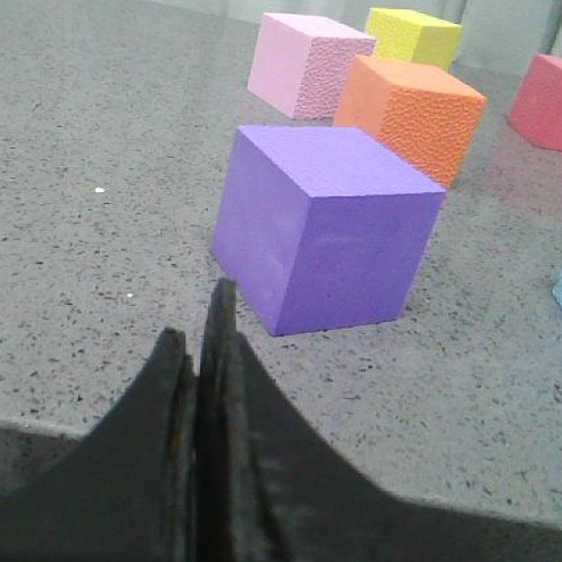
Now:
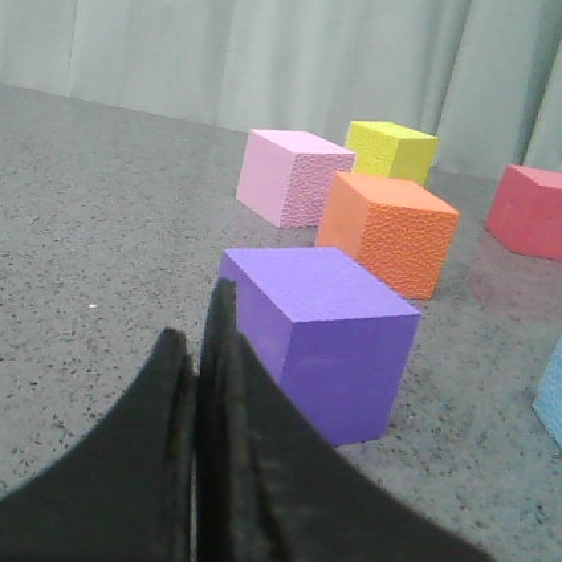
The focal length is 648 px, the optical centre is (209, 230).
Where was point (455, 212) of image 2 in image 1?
[481, 97]
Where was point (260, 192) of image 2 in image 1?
[273, 81]
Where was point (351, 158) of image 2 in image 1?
[372, 43]
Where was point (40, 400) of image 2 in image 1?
[46, 279]
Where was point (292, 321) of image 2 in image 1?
[310, 195]
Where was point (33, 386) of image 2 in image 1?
[39, 265]
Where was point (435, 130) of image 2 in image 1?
[459, 20]
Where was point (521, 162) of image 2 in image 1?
[548, 54]
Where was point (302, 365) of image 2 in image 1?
[319, 242]
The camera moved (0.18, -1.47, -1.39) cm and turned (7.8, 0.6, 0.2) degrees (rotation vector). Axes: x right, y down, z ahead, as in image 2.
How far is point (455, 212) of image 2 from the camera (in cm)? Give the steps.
Same point in image 1: (481, 97)
Lens distortion: small
Corrected for the turn = (481, 97) rotated by (-7.8, -0.6, -0.2) degrees = (468, 186)
Disparity in y = 186 - 212 = -26 px
Pixels from centre = 186 - 230 = -44 px
Depth = (focal length × move down - pixels from centre × move ahead) / disparity = (648 × (-1.47) - (-44) × (-1.39)) / (-26) = (-952.56 - 61.16) / (-26) = -1013.72 / (-26) = 39.0 cm
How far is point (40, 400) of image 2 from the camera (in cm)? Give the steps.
Same point in image 1: (46, 279)
Lens distortion: small
Corrected for the turn = (46, 279) rotated by (-7.8, -0.6, -0.2) degrees = (36, 370)
Disparity in y = 370 - 400 = -30 px
Pixels from centre = 370 - 230 = 140 px
Depth = (focal length × move down - pixels from centre × move ahead) / disparity = (648 × (-1.47) - 140 × (-1.39)) / (-30) = (-952.56 - (-194.6)) / (-30) = -757.96 / (-30) = 25.3 cm
